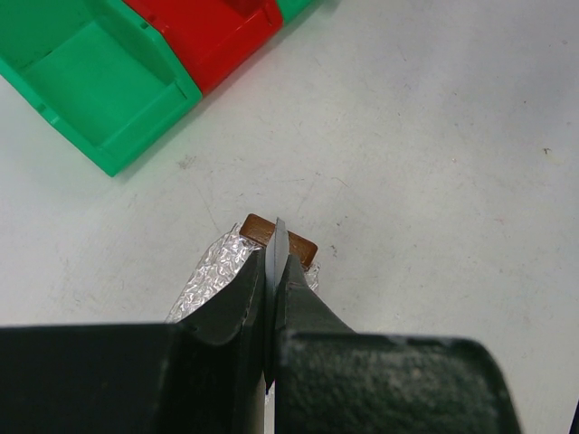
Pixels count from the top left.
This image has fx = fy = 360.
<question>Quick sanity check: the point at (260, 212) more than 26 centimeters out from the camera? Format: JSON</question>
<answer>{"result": true}</answer>
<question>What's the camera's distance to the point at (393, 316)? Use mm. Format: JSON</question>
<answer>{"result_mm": 339}</answer>
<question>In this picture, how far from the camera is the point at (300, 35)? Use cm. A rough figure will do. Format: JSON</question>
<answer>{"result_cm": 41}</answer>
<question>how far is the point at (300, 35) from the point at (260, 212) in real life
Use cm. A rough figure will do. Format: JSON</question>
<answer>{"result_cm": 22}</answer>
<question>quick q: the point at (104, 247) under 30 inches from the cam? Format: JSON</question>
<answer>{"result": true}</answer>
